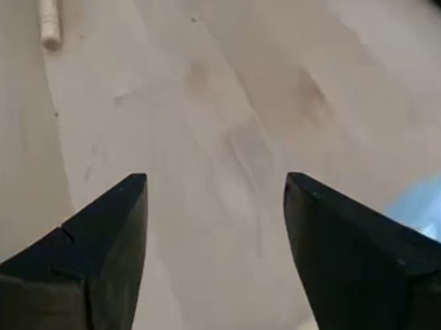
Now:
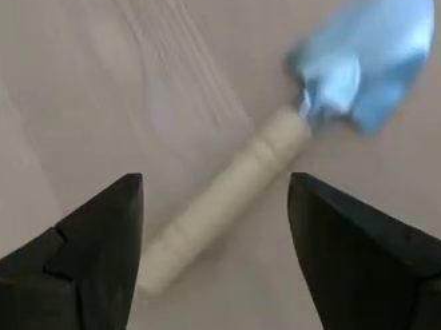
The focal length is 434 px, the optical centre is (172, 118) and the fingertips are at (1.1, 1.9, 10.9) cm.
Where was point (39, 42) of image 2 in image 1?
[177, 186]
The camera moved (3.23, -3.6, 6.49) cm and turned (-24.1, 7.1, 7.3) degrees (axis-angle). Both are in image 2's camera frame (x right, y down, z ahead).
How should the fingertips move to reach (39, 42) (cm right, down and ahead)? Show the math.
Match in image 1: (177, 186)
Lens distortion: small
Without the rotation = (177, 186) rotated by (24.1, -7.1, -7.3) degrees = (119, 3)
Parallax in x = 119 - 39 = 80 px
Pixels from centre = 119 - 172 = -53 px
Depth = (focal length · move right - pixels from centre · move ahead) / parallax = (434 · 3.23 - (-53) · 6.49) / 80 = (1401.82 - (-343.97)) / 80 = 1745.79 / 80 = 21.8 cm
Right of the camera = (x - centre x) · depth / focal length = (39 - 172) · 21.8 / 434 = -6.7 cm
Down from the camera = (y - centre y) · depth / focal length = (42 - 118) · 21.8 / 434 = -3.8 cm
Offset = (right, down, depth) - fingertips = (-6.7, -3.8, 21.8) - (1.1, 1.9, 10.9) = (-7.8, -5.7, 10.9) cm
Between the fingers? no
